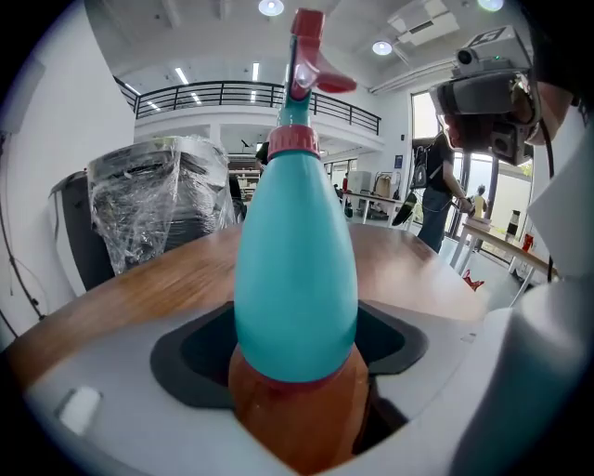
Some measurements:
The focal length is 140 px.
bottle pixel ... (295, 271)
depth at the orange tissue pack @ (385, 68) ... Not visible
